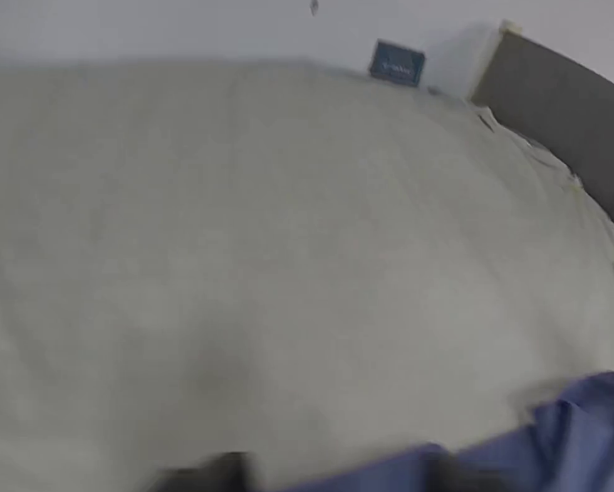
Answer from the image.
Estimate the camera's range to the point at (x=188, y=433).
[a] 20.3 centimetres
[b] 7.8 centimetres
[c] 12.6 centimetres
[a] 20.3 centimetres
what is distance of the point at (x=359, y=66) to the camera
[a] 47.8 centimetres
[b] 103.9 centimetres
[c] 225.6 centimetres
[b] 103.9 centimetres
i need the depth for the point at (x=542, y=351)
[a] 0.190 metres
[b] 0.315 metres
[b] 0.315 metres
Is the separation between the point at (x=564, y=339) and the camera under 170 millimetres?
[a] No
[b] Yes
[a] No
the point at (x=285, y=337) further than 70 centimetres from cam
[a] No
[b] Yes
[a] No
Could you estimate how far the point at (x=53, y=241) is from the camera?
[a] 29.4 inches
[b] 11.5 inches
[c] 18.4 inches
[b] 11.5 inches
